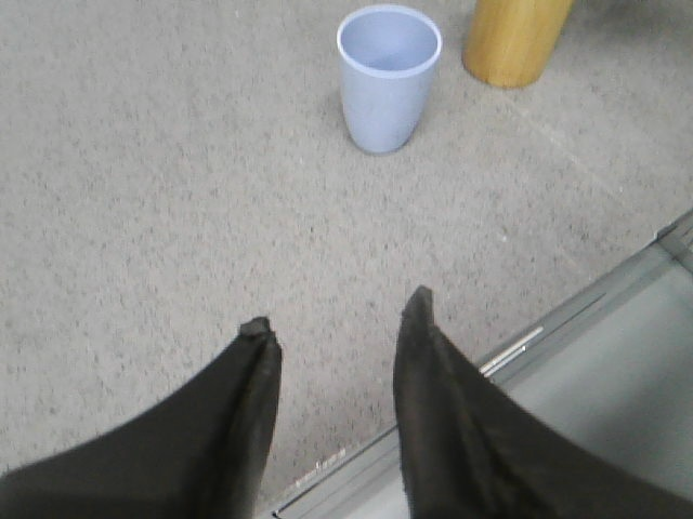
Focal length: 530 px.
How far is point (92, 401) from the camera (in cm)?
36.0
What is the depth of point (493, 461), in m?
0.071
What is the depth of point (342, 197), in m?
0.451
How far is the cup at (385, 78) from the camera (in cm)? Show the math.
Actual span ≈ 6.9 cm
Endpoints: (341, 82), (433, 75)
Span in pixels = √((433 − 341)² + (82 − 75)²) = 92 px
Distance from the camera = focal length × actual span / span in pixels = 530 × 6.9 / 92 = 39.8 cm
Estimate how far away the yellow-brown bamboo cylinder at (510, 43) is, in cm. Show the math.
Actual span ≈ 8.0 cm
Endpoints: (466, 43), (554, 43)
Span in pixels = 554 − 466 = 88 px
Distance from the camera = focal length × actual span / span in pixels = 530 × 8.0 / 88 = 48.2 cm
